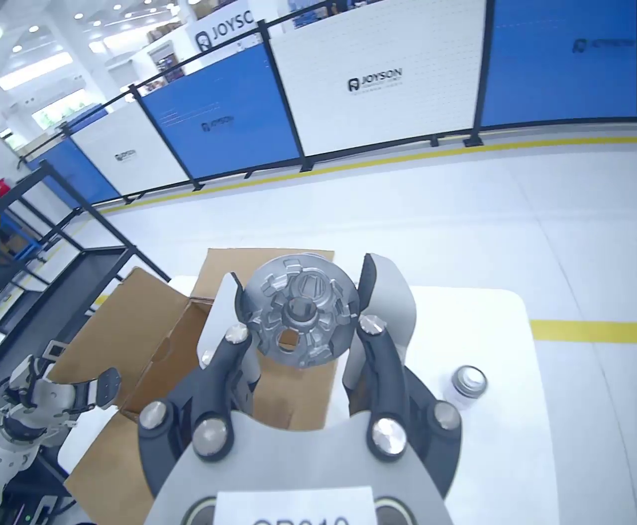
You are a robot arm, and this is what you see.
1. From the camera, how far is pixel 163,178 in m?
3.07
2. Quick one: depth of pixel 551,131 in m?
1.77
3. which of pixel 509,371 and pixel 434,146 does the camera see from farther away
pixel 434,146
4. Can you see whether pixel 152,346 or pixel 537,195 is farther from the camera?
pixel 537,195
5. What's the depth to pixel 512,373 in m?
0.38
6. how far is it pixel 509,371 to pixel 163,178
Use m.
3.73
